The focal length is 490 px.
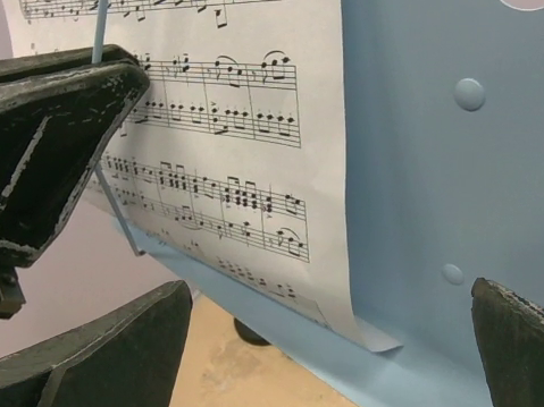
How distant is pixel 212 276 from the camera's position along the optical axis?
23.2cm

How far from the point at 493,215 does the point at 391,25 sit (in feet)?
0.20

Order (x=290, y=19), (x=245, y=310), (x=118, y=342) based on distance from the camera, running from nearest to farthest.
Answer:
(x=118, y=342) → (x=290, y=19) → (x=245, y=310)

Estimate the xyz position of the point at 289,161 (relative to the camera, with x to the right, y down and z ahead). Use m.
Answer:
(0.006, -0.014, 0.166)

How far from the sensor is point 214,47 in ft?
0.56

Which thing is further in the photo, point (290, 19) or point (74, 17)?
point (74, 17)

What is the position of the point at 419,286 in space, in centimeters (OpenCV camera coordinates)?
(5.5, 3.1, 17.6)

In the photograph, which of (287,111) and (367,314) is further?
(367,314)

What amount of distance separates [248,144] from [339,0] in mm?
59

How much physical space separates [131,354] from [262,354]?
2.258 ft

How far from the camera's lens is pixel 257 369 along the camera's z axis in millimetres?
750

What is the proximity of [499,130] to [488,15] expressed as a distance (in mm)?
29

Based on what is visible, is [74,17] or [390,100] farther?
[74,17]

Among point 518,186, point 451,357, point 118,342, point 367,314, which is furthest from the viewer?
point 367,314

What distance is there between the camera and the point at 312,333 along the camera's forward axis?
205 millimetres

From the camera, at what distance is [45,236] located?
20.5 cm

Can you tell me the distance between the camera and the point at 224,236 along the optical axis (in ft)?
0.66

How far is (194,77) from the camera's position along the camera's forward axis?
7.18 inches

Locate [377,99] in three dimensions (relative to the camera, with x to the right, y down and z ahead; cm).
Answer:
(3.2, -3.2, 14.9)

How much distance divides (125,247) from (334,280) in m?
0.69

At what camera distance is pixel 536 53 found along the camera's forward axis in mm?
113

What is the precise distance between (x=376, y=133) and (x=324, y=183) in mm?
23

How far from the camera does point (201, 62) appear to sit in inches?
7.00
